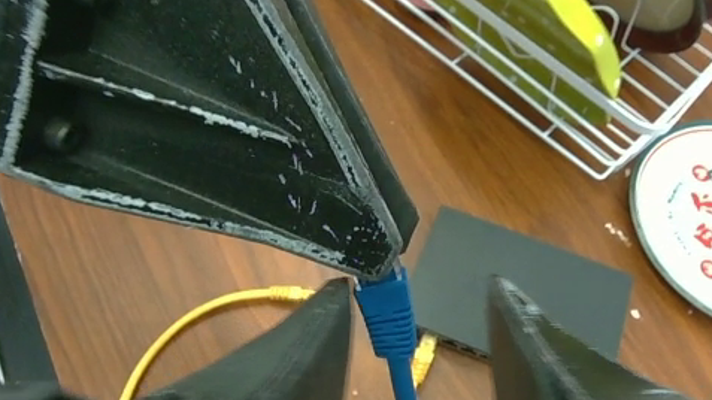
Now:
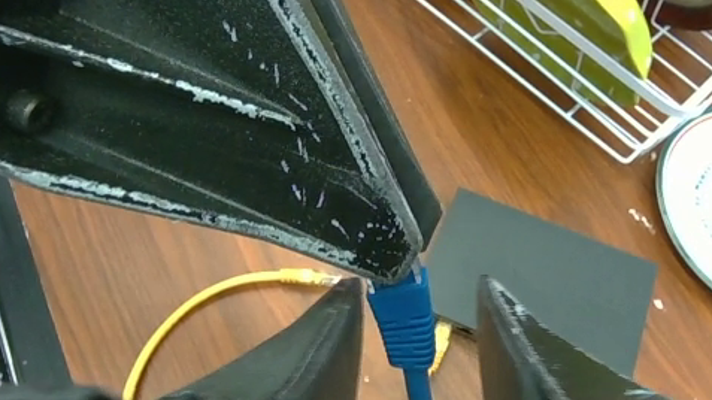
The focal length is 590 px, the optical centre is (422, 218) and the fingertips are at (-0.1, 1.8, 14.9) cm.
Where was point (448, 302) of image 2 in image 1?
[434, 314]
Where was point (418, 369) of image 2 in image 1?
[402, 359]
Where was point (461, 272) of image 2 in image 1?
[446, 285]
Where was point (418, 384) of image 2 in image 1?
[403, 377]
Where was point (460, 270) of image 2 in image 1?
[444, 283]
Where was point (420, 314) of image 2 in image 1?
[401, 307]
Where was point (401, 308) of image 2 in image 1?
[385, 302]
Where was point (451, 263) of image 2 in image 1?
[435, 277]
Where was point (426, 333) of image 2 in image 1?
[407, 325]
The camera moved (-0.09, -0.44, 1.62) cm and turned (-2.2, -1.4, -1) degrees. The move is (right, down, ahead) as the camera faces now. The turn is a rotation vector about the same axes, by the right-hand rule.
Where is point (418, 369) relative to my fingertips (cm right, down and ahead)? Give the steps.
In image 1: (402, 359)
Lens distortion: small
Corrected for the turn = (402, 359) rotated by (2.2, 1.4, 1) degrees = (414, 335)
Disparity in y = 335 − 369 = -34 px
Pixels from centre = 335 − 218 = 117 px
Depth = (focal length × move down − pixels from centre × move ahead) ÷ disparity = (590 × (-0.44) − 117 × 1.62) ÷ (-34) = (-259.6 − 189.54) ÷ (-34) = -449.14 ÷ (-34) = 13.2 cm
Right of the camera = (x − centre x) × depth ÷ focal length = (418 − 422) × 13.2 ÷ 590 = -0.1 cm
Down from the camera = (y − centre y) × depth ÷ focal length = (369 − 218) × 13.2 ÷ 590 = 3.4 cm
Offset = (right, down, depth) − fingertips = (-0.1, 3.4, 13.2) − (-0.1, 1.8, 14.9) = (0.0, 1.6, -1.7) cm
Would the fingertips close on that exact spot? yes
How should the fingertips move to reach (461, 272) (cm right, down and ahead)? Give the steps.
In image 1: (446, 285)
Lens distortion: small
Corrected for the turn = (446, 285) rotated by (2.2, 1.4, 1) degrees = (459, 263)
Disparity in y = 263 − 272 = -9 px, too small to triangulate
Estimated depth ≈ 41.4 cm
Right of the camera = (x − centre x) × depth ÷ focal length = (461 − 422) × 41.4 ÷ 590 = 2.7 cm
Down from the camera = (y − centre y) × depth ÷ focal length = (272 − 218) × 41.4 ÷ 590 = 3.8 cm
Offset = (right, down, depth) − fingertips = (2.7, 3.8, 41.4) − (-0.1, 1.8, 14.9) = (2.8, 2.0, 26.5) cm
Would the fingertips close on that exact spot? no
